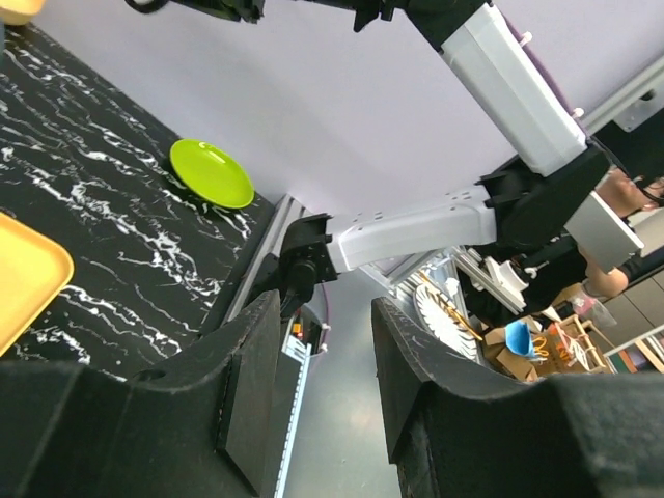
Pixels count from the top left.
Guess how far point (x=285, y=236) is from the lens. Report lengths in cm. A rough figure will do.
52 centimeters
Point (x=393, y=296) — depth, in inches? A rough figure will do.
34 inches
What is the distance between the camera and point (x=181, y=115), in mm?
734 millimeters
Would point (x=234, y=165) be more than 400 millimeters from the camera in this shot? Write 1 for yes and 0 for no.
1
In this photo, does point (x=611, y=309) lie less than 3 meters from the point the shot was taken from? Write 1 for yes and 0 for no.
0
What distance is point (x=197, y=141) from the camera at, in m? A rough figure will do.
0.69 meters
